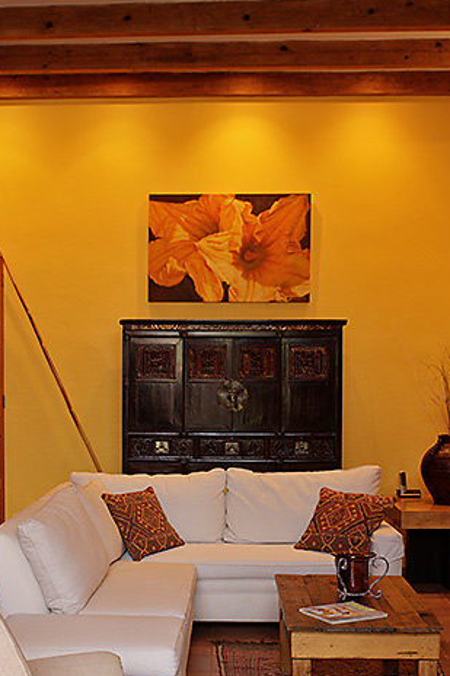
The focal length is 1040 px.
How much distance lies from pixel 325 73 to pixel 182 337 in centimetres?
242

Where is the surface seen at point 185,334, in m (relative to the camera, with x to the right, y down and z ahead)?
(-0.29, -0.03, 7.52)

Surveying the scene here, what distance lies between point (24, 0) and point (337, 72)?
2675 mm

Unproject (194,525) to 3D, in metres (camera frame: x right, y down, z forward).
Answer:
(-0.18, 1.11, 6.17)

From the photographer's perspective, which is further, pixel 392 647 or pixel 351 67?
pixel 351 67

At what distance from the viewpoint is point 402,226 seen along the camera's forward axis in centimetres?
820

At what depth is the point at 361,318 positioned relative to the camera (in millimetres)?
8194

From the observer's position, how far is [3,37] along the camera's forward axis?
6.72 metres

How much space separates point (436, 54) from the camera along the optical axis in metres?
7.47

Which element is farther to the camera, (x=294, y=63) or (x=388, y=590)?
(x=294, y=63)

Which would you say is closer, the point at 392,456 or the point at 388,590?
the point at 388,590

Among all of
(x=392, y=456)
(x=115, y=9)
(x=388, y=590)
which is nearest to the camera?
(x=388, y=590)

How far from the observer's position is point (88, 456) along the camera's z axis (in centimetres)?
825

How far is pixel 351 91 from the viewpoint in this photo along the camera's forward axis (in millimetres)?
8185

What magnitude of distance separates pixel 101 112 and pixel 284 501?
3.66 metres

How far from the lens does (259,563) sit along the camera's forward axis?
18.8 ft

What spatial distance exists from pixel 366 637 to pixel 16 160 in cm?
532

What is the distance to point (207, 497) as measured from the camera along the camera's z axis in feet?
20.5

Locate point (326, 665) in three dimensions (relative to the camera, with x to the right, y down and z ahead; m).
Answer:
(0.51, 1.63, 5.20)

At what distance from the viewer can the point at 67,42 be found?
24.5 feet

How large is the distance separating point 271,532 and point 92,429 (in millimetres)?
2481

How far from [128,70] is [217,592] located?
376 cm

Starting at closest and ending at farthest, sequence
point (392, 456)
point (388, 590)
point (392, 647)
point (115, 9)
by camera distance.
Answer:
point (392, 647) → point (388, 590) → point (115, 9) → point (392, 456)
